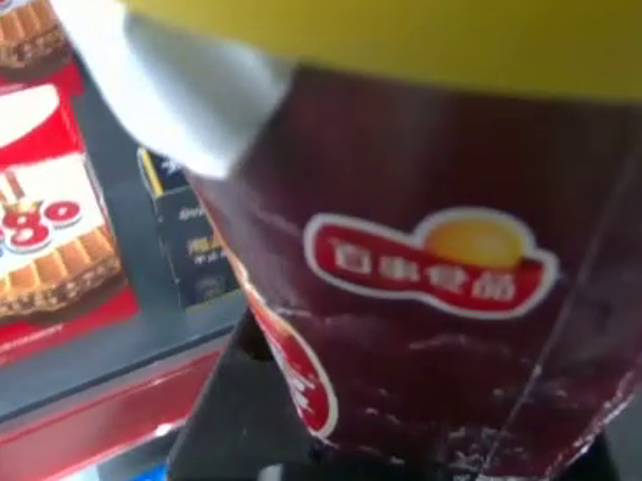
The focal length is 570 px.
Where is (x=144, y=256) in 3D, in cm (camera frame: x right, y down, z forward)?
(-11.4, 1.0, 39.6)

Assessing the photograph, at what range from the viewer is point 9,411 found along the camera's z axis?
346mm

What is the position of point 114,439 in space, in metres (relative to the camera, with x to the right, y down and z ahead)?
(-0.129, 0.126, 0.388)

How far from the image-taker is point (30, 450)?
0.363 m

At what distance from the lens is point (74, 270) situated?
0.337m

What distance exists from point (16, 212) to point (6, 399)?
122 millimetres

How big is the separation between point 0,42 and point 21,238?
20.8 cm

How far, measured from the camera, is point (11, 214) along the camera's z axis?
29.1 centimetres

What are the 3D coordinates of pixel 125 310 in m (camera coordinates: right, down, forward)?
(-0.119, 0.043, 0.377)

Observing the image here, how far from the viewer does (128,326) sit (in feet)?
1.230

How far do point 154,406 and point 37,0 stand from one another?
11.51 inches

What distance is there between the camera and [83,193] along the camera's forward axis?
0.986ft

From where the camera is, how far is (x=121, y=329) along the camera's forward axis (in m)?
0.373

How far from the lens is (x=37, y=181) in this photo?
28.4 cm

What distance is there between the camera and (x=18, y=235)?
30.2 centimetres
